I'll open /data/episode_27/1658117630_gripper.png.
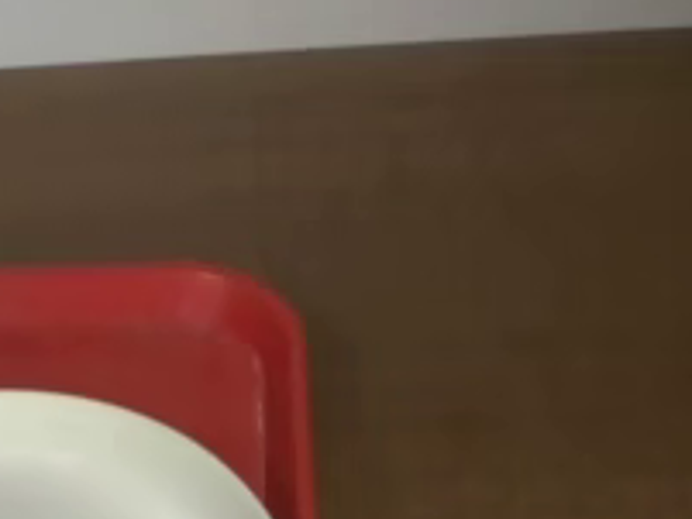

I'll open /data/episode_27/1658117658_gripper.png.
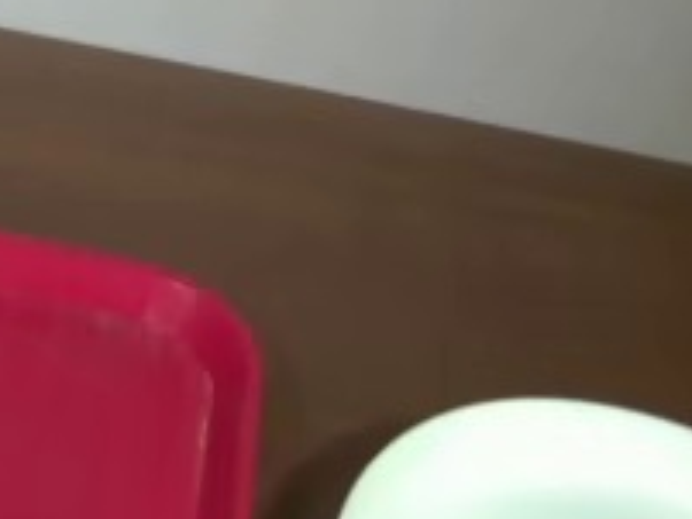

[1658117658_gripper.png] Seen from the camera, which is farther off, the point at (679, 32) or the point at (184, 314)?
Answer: the point at (679, 32)
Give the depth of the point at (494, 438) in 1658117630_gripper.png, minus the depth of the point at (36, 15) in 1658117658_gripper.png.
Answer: -0.237 metres
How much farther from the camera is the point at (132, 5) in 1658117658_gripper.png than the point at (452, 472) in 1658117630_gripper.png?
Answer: 0.252 metres
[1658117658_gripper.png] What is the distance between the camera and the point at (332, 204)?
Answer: 0.521 metres
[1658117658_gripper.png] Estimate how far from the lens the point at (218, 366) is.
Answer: 0.385 metres
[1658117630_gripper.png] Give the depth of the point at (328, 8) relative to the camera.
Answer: 0.613 metres
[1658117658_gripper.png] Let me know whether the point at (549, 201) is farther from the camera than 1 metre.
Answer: no
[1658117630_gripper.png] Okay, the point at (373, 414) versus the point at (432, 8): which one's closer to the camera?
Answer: the point at (373, 414)
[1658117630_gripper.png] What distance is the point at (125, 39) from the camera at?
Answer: 0.607 metres
